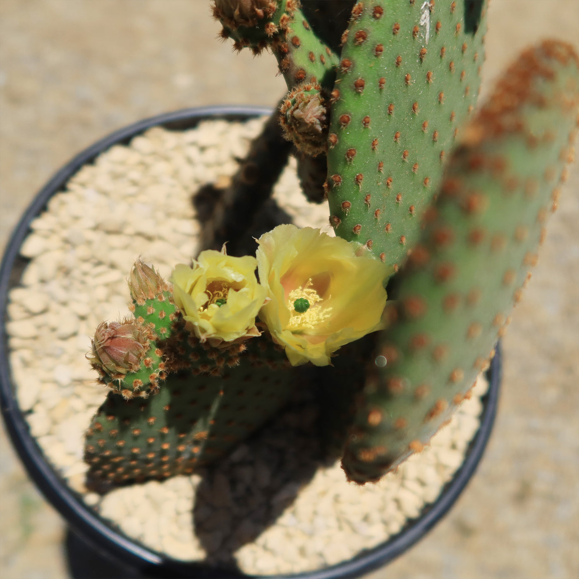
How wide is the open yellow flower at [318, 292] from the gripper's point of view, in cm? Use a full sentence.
Measured across, the open yellow flower at [318, 292] comes to 4.2 centimeters.
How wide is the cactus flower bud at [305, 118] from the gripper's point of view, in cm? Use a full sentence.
Measured across, the cactus flower bud at [305, 118] comes to 1.5 centimeters.
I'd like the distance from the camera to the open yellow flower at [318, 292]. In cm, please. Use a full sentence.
From where the picture was taken, the open yellow flower at [318, 292] is about 29.1 centimeters away.
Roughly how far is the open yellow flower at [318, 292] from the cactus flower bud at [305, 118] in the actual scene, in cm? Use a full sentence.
Measured point to point, the open yellow flower at [318, 292] and the cactus flower bud at [305, 118] are 5.6 centimeters apart.
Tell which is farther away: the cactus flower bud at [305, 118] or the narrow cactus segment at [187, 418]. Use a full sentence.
Depth comparison of the cactus flower bud at [305, 118] and the narrow cactus segment at [187, 418]: the farther is the narrow cactus segment.
